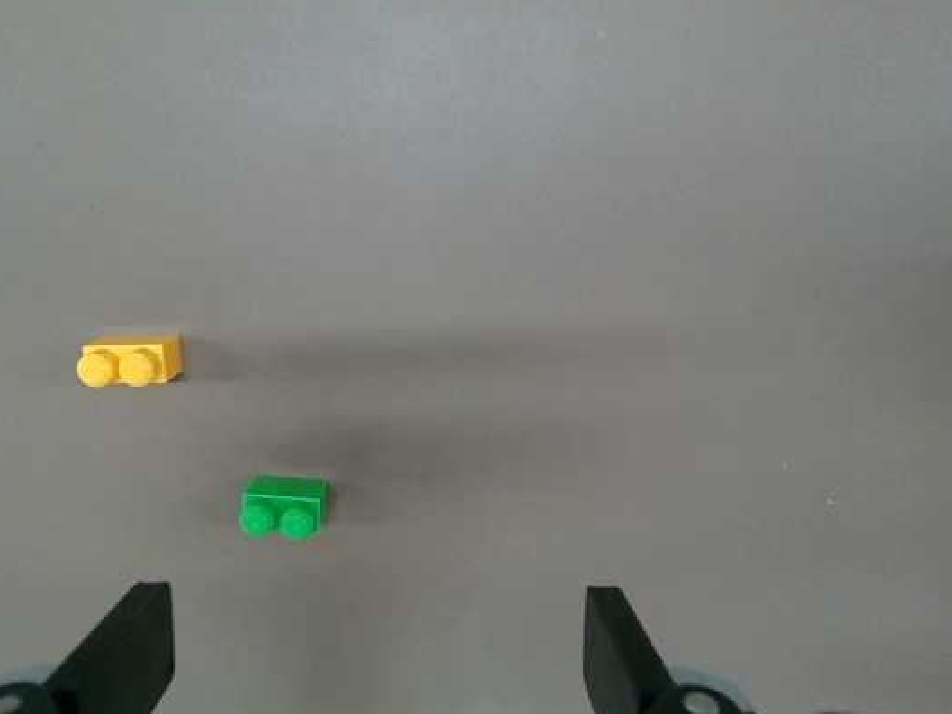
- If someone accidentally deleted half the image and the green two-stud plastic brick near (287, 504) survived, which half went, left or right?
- Right
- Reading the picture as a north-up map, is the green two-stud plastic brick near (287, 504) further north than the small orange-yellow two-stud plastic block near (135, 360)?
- No
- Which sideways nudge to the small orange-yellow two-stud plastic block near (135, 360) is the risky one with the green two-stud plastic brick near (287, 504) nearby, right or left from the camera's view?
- Right
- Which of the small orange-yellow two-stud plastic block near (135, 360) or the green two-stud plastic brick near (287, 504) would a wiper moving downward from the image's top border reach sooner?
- The small orange-yellow two-stud plastic block
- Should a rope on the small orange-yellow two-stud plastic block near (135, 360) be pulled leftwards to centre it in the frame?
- No
